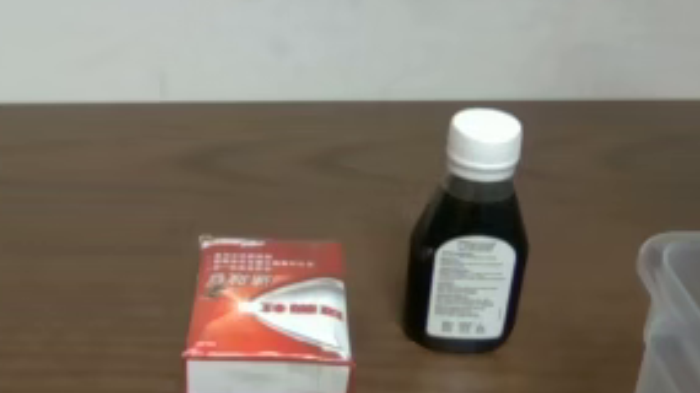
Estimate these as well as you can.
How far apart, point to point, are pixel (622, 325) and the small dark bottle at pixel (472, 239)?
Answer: ~11.1 centimetres
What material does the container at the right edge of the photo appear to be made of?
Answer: Translucent plastic.
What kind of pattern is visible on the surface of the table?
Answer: The table surface shows a dark brown wood-grain pattern.
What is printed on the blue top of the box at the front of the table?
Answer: The top of the box is red, not blue.
